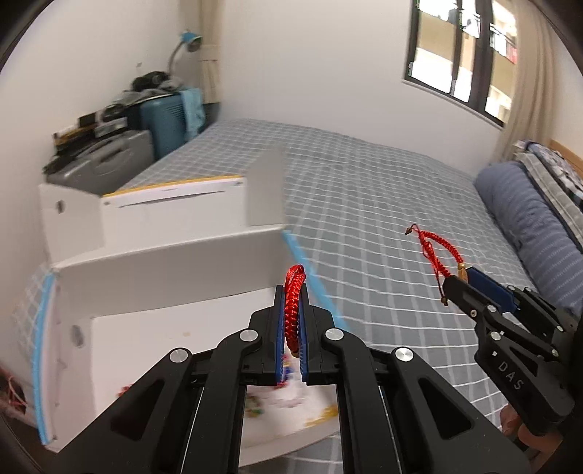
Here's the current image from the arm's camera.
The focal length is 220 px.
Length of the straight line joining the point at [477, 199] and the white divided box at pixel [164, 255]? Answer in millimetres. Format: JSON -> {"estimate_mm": 1264}
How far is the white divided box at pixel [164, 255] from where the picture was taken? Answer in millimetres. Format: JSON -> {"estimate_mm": 237}
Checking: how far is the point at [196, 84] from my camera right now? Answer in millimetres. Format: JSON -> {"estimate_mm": 931}
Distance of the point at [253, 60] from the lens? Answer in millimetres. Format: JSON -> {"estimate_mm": 901}
